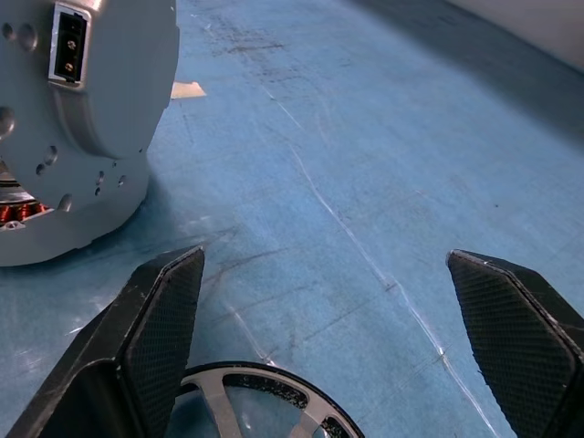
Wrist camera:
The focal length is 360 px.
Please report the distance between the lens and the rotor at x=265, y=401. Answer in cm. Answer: 12.9 centimetres
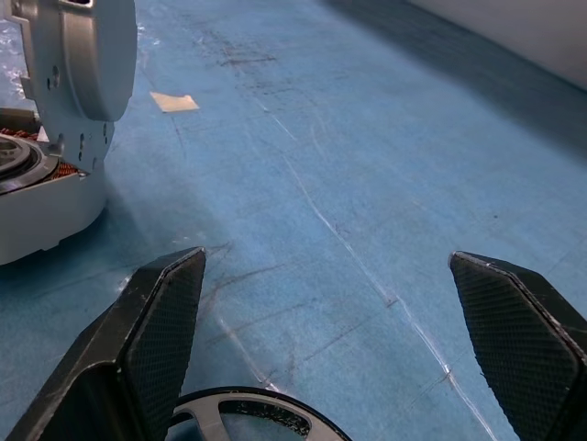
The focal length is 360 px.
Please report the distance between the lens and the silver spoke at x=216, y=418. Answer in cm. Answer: 10.4 centimetres
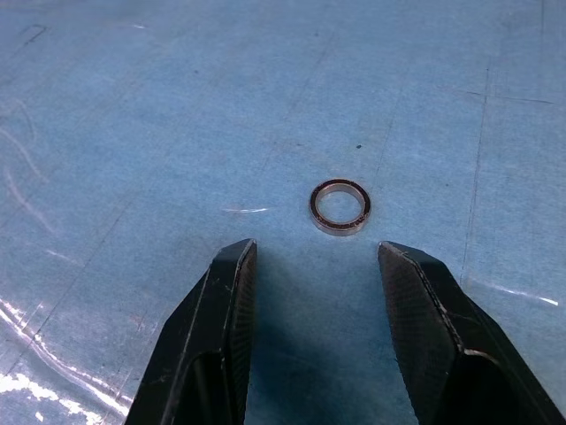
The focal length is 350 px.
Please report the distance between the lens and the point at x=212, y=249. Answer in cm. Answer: 11.6 centimetres
